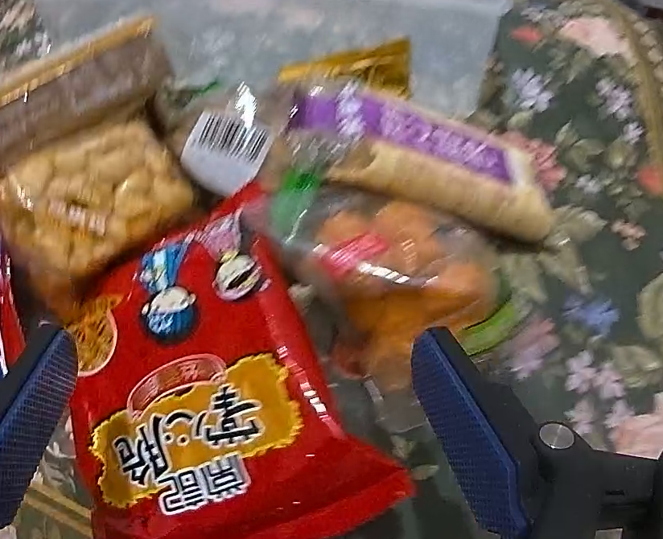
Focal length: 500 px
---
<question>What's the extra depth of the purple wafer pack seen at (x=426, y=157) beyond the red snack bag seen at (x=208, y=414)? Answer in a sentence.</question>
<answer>From the viewpoint, the purple wafer pack seen at (x=426, y=157) is farther than the red snack bag seen at (x=208, y=414) by approximately 48 millimetres.</answer>
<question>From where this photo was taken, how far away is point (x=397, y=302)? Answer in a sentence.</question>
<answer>The picture puts point (x=397, y=302) at a depth of 147 millimetres.</answer>
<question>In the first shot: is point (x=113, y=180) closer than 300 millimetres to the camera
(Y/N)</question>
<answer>Y</answer>
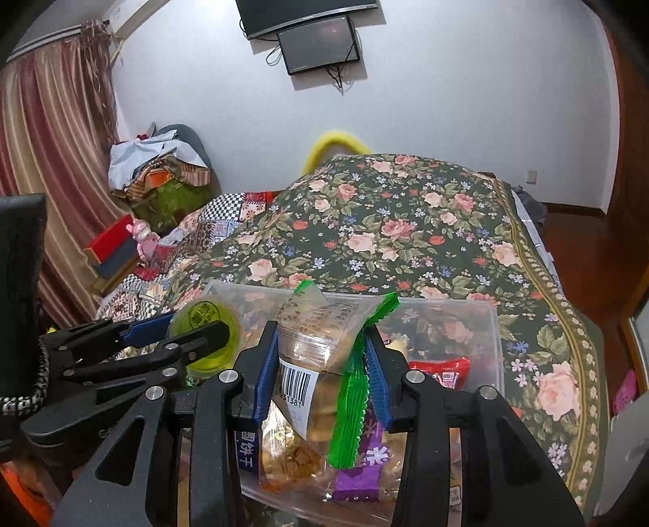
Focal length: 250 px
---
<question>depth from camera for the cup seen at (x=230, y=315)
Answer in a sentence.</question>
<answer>From where the picture was taken, the cup seen at (x=230, y=315) is about 162 millimetres away.</answer>
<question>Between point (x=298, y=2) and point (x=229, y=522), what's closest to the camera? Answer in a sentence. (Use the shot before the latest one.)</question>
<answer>Between point (x=298, y=2) and point (x=229, y=522), the lens is nearest to point (x=229, y=522).</answer>
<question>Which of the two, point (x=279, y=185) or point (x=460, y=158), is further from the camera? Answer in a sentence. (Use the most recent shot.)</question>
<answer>Of point (x=279, y=185) and point (x=460, y=158), the more distant from the viewpoint is point (x=279, y=185).</answer>
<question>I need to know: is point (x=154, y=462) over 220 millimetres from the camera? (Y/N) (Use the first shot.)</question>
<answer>N</answer>
